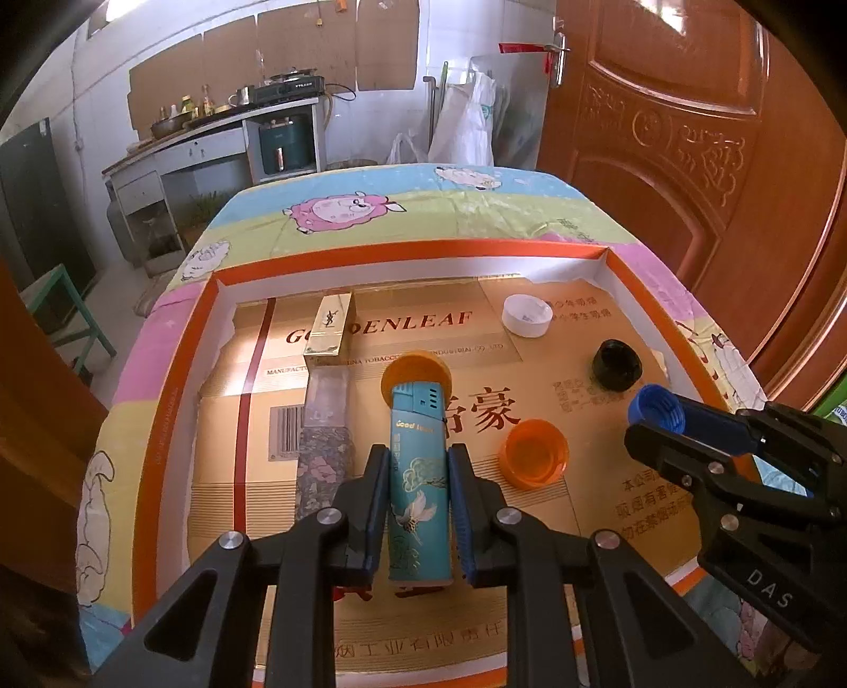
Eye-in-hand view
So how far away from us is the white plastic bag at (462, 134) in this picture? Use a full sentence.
Measured from the camera, the white plastic bag at (462, 134) is 1051 millimeters away.
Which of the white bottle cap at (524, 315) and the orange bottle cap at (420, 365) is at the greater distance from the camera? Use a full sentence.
Depth comparison of the white bottle cap at (524, 315) and the orange bottle cap at (420, 365): the farther is the white bottle cap.
